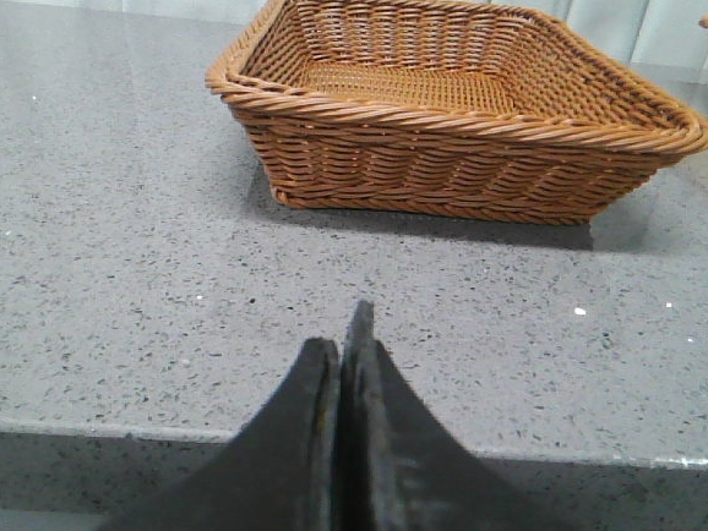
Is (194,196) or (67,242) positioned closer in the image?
(67,242)

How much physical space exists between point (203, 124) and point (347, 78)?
0.152 metres

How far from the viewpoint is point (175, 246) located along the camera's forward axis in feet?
0.895

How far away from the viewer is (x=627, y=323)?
0.255m

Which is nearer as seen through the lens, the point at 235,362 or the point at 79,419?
the point at 79,419

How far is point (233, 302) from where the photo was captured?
241 millimetres

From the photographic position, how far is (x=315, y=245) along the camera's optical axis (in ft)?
0.936

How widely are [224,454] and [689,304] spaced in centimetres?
25.8

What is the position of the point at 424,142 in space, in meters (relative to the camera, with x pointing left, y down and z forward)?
(-0.032, -0.055, 0.268)

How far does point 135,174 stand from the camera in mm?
333

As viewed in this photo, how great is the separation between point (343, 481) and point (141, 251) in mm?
201

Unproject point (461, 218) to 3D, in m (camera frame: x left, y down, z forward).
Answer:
(-0.058, -0.025, 0.323)

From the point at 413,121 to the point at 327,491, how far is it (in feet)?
0.663

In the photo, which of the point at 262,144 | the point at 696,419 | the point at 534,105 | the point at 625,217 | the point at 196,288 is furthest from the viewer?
the point at 534,105

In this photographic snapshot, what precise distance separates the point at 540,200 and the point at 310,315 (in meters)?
0.140

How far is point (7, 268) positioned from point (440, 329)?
0.581 ft

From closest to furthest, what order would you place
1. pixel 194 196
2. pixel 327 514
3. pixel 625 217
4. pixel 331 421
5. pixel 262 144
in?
pixel 327 514, pixel 331 421, pixel 262 144, pixel 194 196, pixel 625 217

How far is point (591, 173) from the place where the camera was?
0.931ft

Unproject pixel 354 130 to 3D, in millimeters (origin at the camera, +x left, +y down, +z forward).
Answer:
(0, -60, 264)

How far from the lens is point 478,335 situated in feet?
0.781

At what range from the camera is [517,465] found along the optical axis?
7.44 inches

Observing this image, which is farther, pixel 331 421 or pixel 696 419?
pixel 696 419

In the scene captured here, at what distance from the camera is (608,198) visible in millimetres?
305
